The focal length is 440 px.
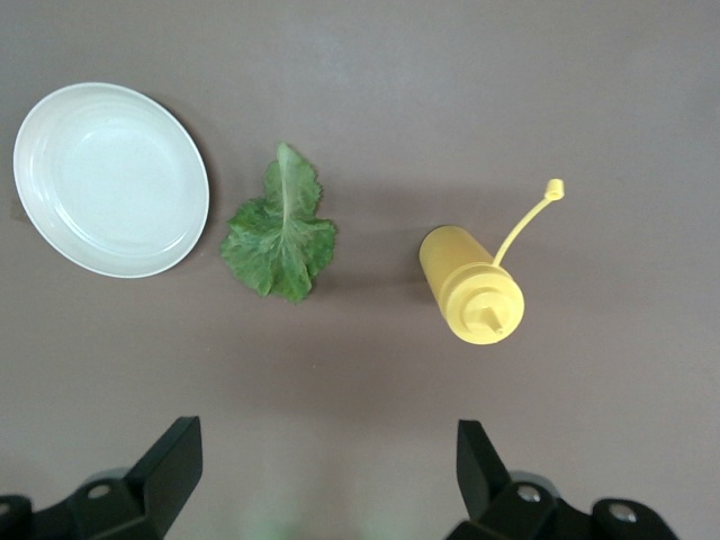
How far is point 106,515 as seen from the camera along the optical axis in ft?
0.317

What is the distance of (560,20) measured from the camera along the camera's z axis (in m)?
0.418

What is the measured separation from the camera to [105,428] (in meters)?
0.568

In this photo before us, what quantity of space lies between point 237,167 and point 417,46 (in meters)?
0.221

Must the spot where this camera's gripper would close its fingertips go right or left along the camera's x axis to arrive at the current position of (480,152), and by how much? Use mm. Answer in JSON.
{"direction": "right", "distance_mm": 135}

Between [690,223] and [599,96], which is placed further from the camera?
[690,223]

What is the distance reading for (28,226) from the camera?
484 millimetres

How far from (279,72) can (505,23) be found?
0.226 m

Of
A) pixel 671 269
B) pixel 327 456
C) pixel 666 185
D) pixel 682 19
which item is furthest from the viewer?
pixel 327 456

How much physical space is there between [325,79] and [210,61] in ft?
0.378

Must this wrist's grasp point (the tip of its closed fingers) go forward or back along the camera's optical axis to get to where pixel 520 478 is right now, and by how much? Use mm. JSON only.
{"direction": "back", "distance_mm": 51}

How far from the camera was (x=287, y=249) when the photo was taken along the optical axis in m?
0.473

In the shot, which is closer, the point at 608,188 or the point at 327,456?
the point at 608,188

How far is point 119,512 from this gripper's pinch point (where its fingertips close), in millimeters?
80

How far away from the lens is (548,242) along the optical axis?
1.601ft

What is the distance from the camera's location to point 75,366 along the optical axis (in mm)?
539

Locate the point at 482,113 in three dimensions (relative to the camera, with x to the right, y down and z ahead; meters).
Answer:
(0.122, -0.163, 0.445)

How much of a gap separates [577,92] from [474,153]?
0.118 metres

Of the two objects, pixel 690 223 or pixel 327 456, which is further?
pixel 327 456

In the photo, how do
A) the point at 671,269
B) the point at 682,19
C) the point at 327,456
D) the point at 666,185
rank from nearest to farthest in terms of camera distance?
the point at 682,19
the point at 666,185
the point at 671,269
the point at 327,456

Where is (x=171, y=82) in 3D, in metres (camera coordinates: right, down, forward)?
(-0.193, -0.191, 0.437)

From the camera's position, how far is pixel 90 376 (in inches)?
21.40

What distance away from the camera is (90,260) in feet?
1.575

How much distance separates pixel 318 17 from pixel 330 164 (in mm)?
140

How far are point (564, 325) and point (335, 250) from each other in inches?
11.33

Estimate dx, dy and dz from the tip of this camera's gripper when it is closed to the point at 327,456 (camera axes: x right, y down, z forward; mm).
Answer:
(-36, 188, 418)

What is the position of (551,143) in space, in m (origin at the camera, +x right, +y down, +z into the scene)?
(0.198, -0.135, 0.454)
